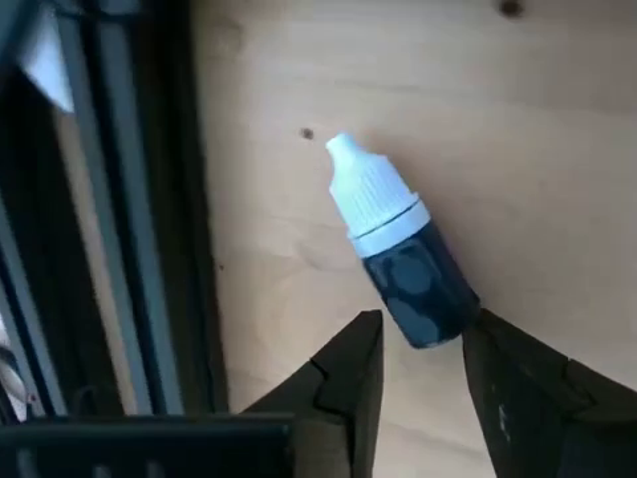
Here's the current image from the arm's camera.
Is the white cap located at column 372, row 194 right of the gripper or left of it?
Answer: left
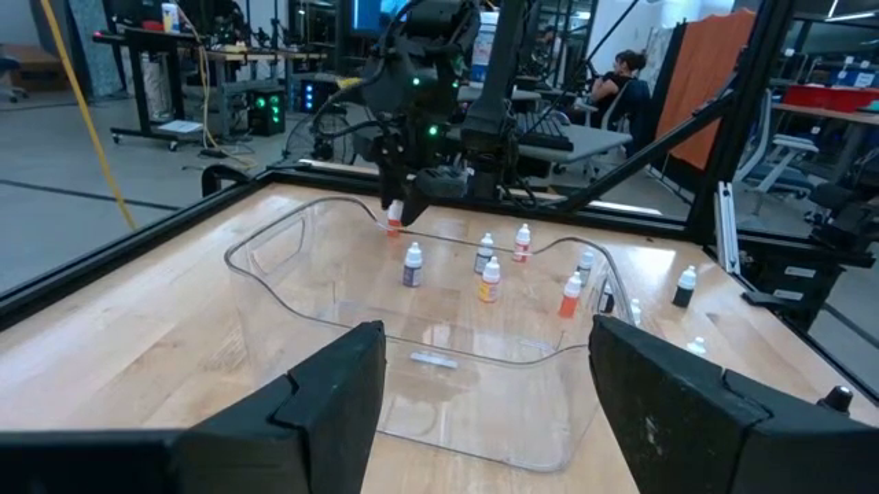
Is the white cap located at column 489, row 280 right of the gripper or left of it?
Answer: right
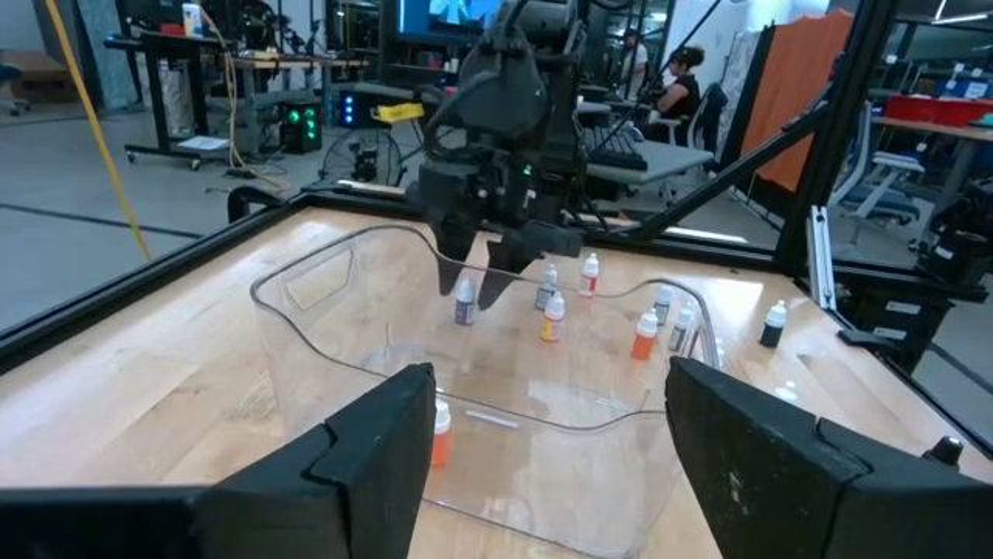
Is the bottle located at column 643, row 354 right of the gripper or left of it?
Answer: right
